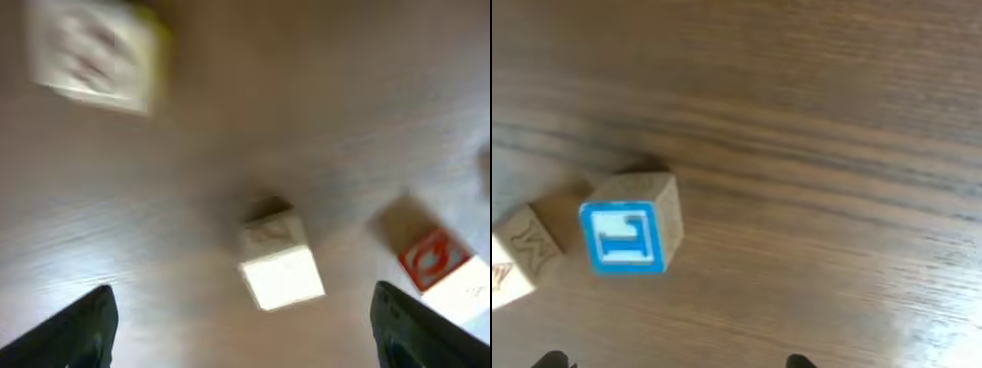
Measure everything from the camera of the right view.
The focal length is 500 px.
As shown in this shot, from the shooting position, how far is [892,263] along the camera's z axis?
0.684 feet

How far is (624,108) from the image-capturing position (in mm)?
200

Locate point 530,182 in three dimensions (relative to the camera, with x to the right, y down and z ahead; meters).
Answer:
(-0.094, -0.001, 0.218)

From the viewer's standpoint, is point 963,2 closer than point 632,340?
Yes

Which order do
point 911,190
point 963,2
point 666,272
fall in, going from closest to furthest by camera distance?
point 963,2 < point 911,190 < point 666,272

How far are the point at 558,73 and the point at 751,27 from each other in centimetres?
8.0

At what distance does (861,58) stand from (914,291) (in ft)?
0.315

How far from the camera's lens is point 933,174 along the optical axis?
194 mm

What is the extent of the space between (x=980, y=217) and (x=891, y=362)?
7.5 centimetres

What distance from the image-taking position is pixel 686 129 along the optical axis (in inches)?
7.85

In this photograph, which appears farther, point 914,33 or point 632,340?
point 632,340

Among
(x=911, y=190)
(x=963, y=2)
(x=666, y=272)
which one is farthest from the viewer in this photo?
(x=666, y=272)

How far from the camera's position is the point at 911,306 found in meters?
0.215

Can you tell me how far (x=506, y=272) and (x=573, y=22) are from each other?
0.107 metres

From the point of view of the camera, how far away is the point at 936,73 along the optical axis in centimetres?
18.1

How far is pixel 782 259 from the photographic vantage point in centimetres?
21.5

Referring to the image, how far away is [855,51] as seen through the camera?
18.1 centimetres

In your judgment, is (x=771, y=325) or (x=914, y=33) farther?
(x=771, y=325)

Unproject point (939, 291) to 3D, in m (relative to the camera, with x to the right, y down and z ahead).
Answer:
(0.080, 0.043, 0.210)

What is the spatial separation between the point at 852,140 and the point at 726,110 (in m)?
0.048

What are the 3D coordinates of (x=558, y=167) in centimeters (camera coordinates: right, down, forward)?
(-7.9, -0.8, 21.4)

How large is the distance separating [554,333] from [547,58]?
140mm

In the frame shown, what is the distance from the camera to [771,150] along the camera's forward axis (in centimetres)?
19.8
